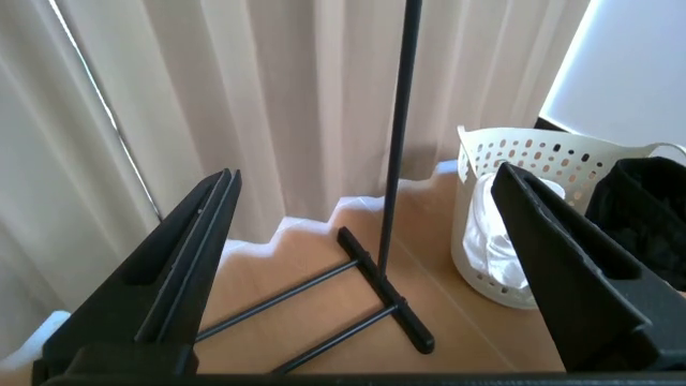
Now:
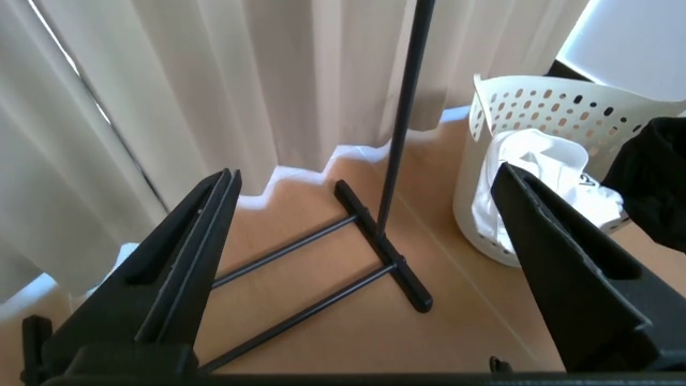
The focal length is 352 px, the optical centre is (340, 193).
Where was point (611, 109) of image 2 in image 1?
[587, 156]
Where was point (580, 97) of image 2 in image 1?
[558, 145]
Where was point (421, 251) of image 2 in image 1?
[422, 293]
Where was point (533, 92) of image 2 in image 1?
[515, 142]
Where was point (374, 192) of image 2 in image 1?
[375, 236]
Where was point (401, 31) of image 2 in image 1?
[393, 93]
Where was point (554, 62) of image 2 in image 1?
[538, 119]
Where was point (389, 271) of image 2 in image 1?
[391, 313]
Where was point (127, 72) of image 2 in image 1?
[156, 128]
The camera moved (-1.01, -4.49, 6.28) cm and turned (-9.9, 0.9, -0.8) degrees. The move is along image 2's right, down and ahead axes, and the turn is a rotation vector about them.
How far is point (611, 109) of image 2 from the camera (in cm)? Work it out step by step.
In image 1: (587, 156)
Lens distortion: small
Corrected for the turn = (587, 156) rotated by (9.9, -0.9, 0.8) degrees = (588, 97)
Disparity in x = 588 - 611 = -23 px
Pixels from centre = 588 - 340 = 248 px
Depth = (focal length * move right - pixels from centre * move ahead) / disparity = (352 * (-1.01) - 248 * 6.28) / (-23) = (-355.52 - 1557.44) / (-23) = -1912.96 / (-23) = 83.2 cm
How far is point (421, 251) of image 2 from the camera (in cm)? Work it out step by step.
In image 1: (422, 293)
Lens distortion: small
Corrected for the turn = (422, 293) rotated by (9.9, -0.9, 0.8) degrees = (413, 231)
Disparity in y = 231 - 251 = -20 px
Pixels from centre = 231 - 193 = 38 px
Depth = (focal length * move down - pixels from centre * move ahead) / disparity = (352 * (-4.49) - 38 * 6.28) / (-20) = (-1580.48 - 238.64) / (-20) = -1819.12 / (-20) = 91.0 cm
